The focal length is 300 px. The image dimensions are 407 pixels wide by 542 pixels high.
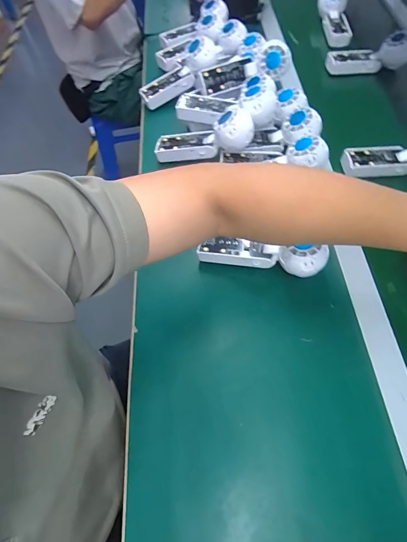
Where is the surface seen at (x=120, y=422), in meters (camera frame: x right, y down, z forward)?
(-0.108, 0.197, 0.386)

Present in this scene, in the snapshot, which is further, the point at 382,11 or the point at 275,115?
the point at 382,11

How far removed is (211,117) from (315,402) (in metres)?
0.489

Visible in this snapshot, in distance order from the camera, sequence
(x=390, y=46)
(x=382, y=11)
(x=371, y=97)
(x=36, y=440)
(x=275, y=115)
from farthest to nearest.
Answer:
(x=382, y=11) > (x=371, y=97) > (x=390, y=46) > (x=275, y=115) > (x=36, y=440)

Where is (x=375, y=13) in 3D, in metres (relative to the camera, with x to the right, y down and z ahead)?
(0.684, -1.021, 1.216)

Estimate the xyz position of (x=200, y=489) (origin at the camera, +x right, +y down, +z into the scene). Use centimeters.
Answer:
(-0.4, 26.5, 35.7)

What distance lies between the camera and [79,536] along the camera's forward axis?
31.7cm

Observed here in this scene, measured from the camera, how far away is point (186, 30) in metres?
0.734

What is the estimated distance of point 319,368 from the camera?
400mm

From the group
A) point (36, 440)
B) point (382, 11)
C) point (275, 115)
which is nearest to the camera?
point (36, 440)

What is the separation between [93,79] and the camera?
99.6 centimetres

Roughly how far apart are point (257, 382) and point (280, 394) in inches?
1.33

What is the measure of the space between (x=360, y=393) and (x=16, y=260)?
0.398m

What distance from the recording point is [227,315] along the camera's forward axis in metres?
0.434

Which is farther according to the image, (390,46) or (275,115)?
(390,46)

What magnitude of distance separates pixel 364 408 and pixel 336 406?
32 millimetres

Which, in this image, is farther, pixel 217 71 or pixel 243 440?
pixel 217 71

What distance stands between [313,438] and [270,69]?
0.611m

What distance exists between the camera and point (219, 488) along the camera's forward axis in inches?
13.99

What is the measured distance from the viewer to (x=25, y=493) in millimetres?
230

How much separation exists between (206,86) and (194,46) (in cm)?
9.6

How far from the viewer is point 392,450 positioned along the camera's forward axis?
0.329 metres

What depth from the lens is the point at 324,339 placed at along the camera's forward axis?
0.405 metres
